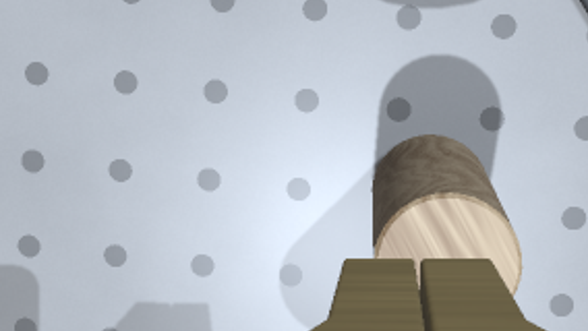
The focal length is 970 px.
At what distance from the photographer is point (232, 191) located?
0.839ft

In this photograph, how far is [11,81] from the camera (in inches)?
9.96

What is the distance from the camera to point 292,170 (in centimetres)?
25.3

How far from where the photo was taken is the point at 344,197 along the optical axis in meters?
0.254

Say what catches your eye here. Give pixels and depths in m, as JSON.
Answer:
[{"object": "cylinder", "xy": [442, 207], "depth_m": 0.195}]

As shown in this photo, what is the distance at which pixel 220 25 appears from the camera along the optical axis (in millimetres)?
245

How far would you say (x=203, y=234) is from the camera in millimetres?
259

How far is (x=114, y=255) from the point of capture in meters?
0.262

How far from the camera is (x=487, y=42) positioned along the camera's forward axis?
0.792 feet
